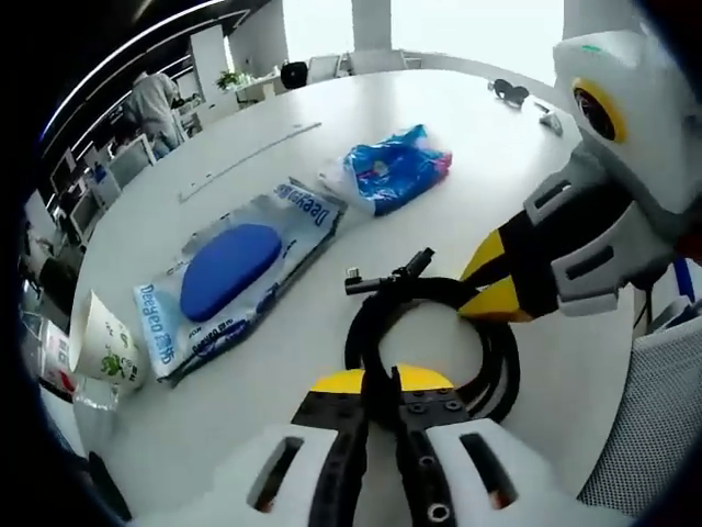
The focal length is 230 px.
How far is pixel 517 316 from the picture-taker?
0.340 ft

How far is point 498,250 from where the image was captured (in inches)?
4.79

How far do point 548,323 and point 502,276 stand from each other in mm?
68

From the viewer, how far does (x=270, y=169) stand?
279 millimetres

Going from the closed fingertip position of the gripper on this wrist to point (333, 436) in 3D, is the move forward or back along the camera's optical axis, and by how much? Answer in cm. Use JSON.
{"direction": "back", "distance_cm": 6.8}

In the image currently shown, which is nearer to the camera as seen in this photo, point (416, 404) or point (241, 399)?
point (416, 404)

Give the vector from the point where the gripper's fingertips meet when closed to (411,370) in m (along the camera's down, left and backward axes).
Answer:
(-0.004, -0.020, 0.025)

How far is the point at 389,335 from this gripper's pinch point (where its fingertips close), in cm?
2.5

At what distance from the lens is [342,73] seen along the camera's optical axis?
5.980ft

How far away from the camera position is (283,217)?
199mm

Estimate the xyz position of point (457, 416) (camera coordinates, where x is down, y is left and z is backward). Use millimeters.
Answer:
(49, -29, -64)

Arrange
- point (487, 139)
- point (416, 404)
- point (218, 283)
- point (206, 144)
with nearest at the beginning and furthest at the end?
point (416, 404) → point (218, 283) → point (487, 139) → point (206, 144)

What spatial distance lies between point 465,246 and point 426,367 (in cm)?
10.5

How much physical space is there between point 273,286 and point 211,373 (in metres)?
0.085

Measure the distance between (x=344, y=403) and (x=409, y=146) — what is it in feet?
0.870

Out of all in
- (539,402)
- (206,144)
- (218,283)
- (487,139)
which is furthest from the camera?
(206,144)

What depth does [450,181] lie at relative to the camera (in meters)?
0.239

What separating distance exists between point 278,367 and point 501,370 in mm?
142

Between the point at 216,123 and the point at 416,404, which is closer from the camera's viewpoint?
the point at 416,404

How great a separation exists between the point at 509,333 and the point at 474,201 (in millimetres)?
145

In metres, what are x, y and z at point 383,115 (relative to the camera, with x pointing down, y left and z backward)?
(-0.306, -0.019, -0.386)

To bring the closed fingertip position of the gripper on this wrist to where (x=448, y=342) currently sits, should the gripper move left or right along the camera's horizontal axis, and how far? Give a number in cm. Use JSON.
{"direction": "right", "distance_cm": 5.0}

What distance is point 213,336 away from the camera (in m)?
0.133

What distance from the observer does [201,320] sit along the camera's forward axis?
14.4 centimetres

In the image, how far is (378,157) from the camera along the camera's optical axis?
227 mm

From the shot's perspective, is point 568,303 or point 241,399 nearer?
point 568,303

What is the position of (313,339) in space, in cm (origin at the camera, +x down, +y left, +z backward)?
(4.5, 3.9, -14.4)
